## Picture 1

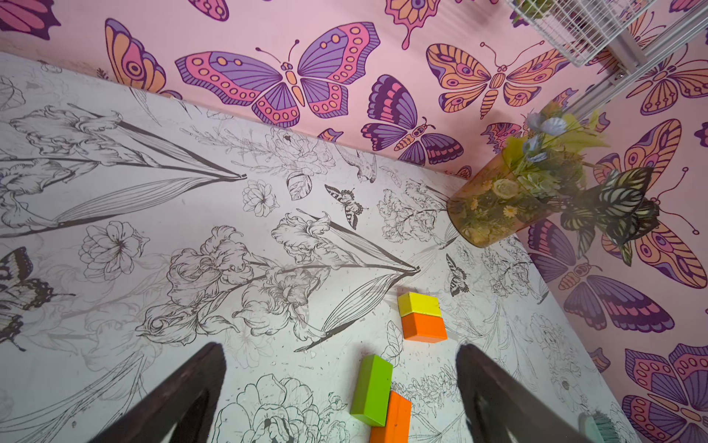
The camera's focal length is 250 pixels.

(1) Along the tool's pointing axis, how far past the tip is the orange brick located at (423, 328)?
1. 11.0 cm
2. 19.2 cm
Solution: 2
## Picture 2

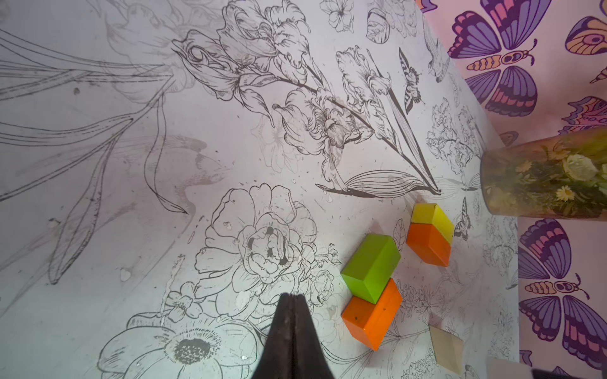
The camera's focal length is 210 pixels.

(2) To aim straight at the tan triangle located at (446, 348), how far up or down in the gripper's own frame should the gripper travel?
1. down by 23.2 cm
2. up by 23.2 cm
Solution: 1
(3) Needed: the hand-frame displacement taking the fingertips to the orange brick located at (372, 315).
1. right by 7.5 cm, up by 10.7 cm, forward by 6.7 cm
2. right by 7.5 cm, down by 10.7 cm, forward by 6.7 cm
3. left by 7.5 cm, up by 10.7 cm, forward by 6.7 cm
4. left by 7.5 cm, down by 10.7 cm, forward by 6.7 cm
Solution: 2
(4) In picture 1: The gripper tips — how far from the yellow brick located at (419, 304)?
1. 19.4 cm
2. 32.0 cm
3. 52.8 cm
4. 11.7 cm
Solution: 2
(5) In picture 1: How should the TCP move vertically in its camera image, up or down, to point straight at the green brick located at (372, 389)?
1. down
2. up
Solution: 1
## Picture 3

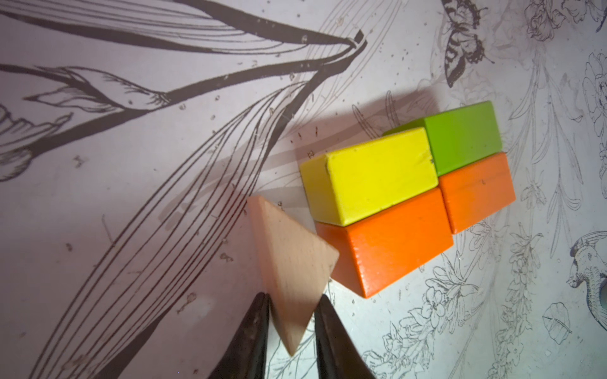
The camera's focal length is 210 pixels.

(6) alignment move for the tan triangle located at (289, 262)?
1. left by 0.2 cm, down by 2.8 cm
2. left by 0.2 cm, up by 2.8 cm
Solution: 2
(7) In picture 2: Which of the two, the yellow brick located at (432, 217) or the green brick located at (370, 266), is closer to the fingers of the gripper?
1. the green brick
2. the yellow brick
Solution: 1
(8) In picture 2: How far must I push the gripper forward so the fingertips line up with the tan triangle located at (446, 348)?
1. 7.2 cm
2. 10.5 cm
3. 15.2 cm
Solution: 2
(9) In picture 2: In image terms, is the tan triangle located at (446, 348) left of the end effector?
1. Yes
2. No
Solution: 2
